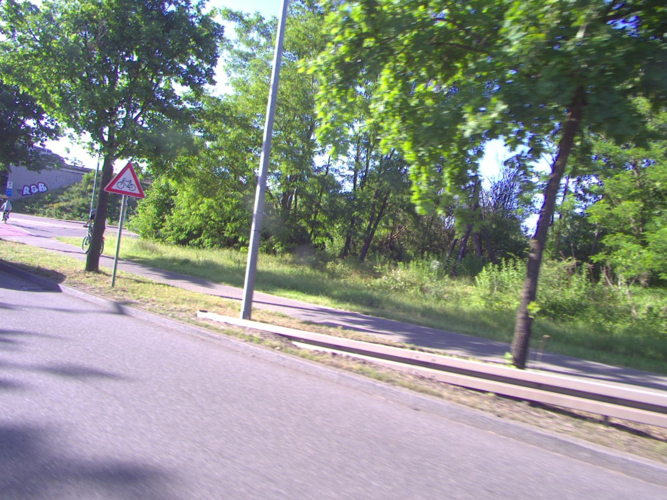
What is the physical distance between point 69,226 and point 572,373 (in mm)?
46979

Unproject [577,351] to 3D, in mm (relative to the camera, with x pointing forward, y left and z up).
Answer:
(8175, -5024, -2005)

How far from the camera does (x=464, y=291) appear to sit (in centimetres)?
1461

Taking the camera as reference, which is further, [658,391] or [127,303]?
[127,303]

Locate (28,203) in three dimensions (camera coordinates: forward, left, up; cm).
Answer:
(5411, 3853, 560)

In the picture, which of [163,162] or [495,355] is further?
[163,162]

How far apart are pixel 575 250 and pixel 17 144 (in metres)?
25.0

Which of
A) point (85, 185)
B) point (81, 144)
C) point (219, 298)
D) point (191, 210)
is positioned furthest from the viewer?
point (85, 185)

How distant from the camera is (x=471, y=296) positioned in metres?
14.3

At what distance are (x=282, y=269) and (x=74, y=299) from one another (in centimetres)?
973

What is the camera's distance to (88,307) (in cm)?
818

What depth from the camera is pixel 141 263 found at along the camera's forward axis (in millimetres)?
16490

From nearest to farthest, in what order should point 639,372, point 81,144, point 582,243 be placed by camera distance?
point 639,372 < point 81,144 < point 582,243

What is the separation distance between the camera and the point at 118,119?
1060cm

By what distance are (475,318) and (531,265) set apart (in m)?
5.46

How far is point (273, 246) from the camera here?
22135 mm

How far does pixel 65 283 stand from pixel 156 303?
2.73 metres

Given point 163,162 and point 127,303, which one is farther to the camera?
point 163,162

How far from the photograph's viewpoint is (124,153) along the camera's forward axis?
10.9 meters

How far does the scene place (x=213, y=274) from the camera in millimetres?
14981

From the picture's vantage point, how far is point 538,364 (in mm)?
6699

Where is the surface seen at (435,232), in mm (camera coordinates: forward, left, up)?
(30449, -7630, 1279)

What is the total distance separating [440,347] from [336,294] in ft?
17.8
